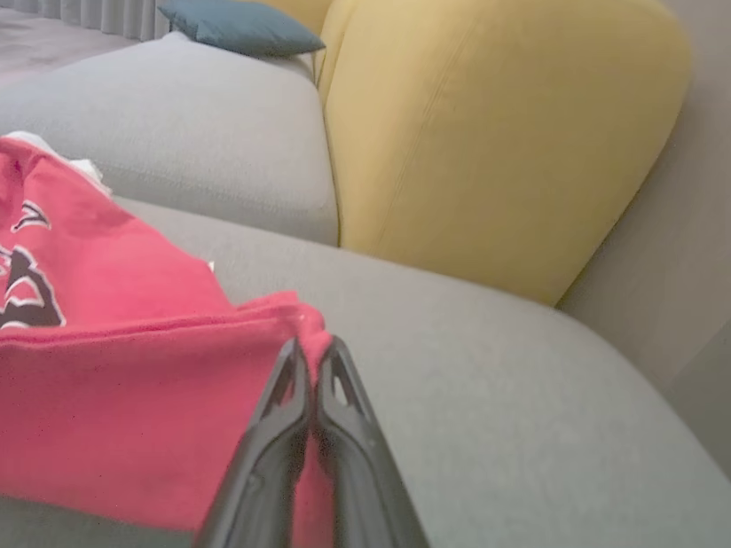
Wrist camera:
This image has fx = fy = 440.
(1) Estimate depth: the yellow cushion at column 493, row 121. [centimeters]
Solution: ~50.3 centimetres
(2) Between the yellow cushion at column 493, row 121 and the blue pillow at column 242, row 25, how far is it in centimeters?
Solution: ~133.0 centimetres
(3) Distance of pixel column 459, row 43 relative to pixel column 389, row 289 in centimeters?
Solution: ~27.6 centimetres
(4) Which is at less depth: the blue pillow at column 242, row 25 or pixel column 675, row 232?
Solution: Pixel column 675, row 232
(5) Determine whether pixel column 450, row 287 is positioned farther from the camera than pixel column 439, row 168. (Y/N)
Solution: N
